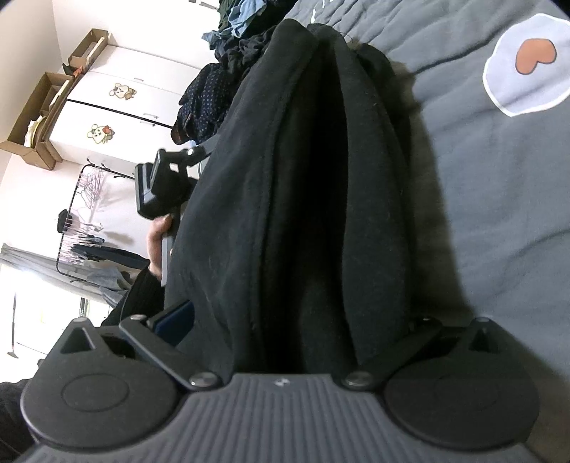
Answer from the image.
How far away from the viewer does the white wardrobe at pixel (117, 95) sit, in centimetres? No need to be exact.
The white wardrobe at pixel (117, 95) sits about 179 cm away.
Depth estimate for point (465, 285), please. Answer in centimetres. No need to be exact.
Around 10 cm.
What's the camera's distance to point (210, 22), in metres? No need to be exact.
1.62 m.
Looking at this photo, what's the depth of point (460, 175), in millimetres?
Looks like 107 mm.
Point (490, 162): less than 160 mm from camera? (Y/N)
Y
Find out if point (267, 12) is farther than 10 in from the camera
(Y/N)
Y
